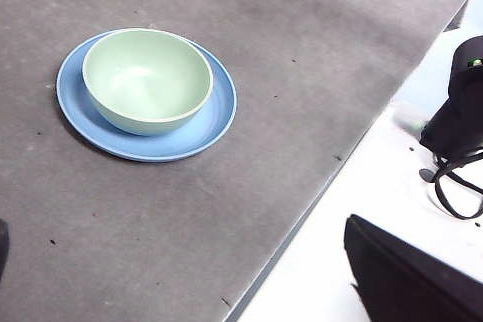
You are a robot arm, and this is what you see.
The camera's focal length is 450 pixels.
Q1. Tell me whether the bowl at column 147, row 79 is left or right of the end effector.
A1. Left

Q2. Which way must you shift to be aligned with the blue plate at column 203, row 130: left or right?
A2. Right

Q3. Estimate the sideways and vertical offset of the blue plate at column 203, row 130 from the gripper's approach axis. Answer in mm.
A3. 26 mm right, 113 mm down

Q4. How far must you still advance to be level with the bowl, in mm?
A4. Approx. 409 mm

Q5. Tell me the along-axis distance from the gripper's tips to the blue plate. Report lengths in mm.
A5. Approx. 357 mm

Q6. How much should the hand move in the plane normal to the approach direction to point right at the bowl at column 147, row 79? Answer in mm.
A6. 38 mm left, 70 mm down

